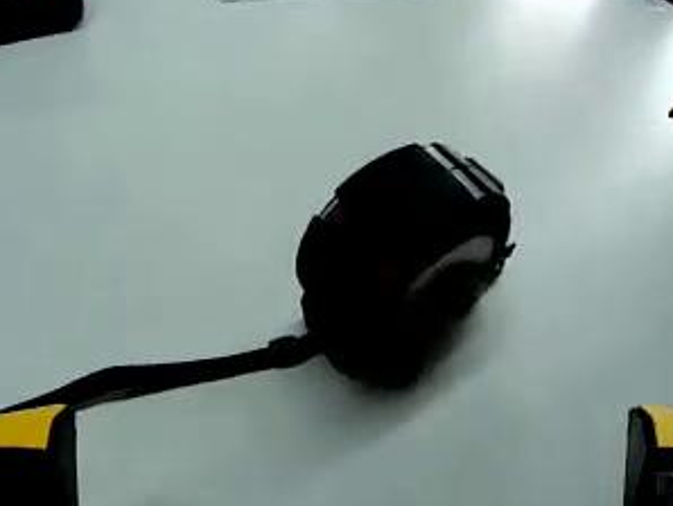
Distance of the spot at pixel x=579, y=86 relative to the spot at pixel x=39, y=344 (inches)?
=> 22.2 inches.
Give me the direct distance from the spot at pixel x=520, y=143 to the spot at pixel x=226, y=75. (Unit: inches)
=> 9.8 inches.
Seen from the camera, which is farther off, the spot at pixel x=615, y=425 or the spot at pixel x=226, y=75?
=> The spot at pixel x=226, y=75.
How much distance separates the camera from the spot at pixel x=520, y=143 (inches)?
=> 14.3 inches.
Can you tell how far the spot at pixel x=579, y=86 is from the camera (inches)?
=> 18.9 inches.
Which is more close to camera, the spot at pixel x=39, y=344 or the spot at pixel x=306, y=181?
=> The spot at pixel x=39, y=344.
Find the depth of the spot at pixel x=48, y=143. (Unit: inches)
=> 10.9 inches.
